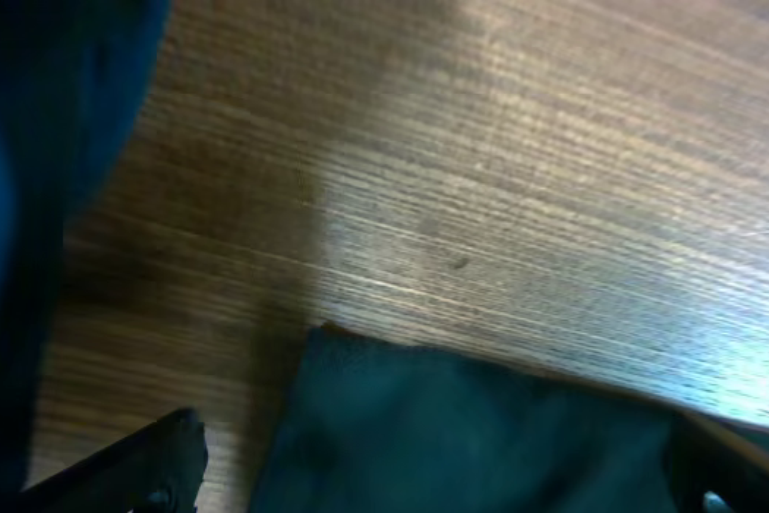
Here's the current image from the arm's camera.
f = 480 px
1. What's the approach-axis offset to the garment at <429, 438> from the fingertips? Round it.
3 cm
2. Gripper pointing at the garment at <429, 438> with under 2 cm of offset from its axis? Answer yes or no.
No
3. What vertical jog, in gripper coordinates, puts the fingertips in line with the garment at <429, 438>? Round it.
Down: 3 cm
